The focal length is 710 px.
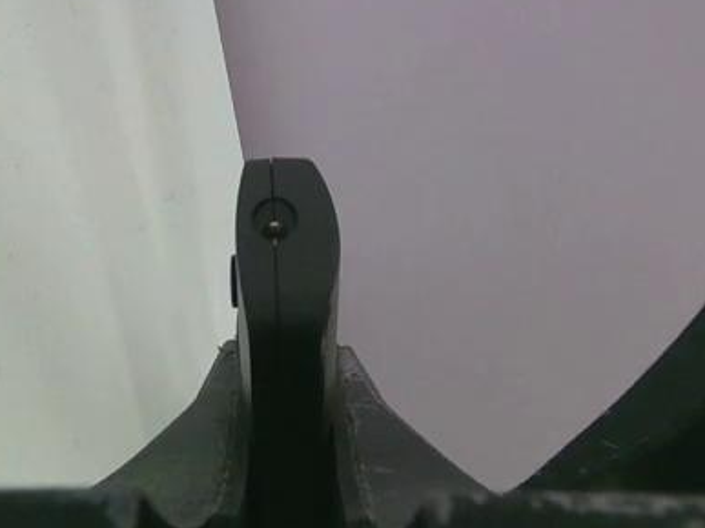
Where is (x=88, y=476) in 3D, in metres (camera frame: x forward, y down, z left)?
(0.317, 0.096, 0.120)

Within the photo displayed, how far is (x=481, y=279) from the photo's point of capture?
2.476 feet

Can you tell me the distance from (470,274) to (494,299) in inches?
1.46

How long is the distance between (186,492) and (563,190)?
695 millimetres

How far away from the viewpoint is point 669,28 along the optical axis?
0.68 m

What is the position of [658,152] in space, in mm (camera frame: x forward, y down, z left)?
(707, -109, -297)

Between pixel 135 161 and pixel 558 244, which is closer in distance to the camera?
pixel 135 161

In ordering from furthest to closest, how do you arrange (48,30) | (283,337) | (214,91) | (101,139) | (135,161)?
(214,91), (135,161), (101,139), (48,30), (283,337)

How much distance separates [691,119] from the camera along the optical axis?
2.286ft

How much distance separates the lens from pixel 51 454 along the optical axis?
0.29 m

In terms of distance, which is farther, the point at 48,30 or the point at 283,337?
the point at 48,30

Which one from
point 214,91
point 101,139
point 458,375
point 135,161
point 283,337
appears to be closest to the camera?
point 283,337

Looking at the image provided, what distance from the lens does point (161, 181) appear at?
0.45m

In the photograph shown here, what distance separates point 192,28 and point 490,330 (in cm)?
43.1

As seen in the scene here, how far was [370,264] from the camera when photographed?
0.76m

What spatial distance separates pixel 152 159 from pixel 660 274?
1.745 feet

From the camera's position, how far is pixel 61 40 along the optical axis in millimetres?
338

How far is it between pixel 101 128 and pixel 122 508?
366 millimetres

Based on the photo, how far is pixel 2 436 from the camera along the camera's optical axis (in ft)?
0.83

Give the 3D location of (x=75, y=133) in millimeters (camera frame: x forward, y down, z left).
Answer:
(340, -64, 136)

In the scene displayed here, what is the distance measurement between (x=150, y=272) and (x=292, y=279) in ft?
1.16

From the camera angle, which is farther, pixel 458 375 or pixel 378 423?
pixel 458 375

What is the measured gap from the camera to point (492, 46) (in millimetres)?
698
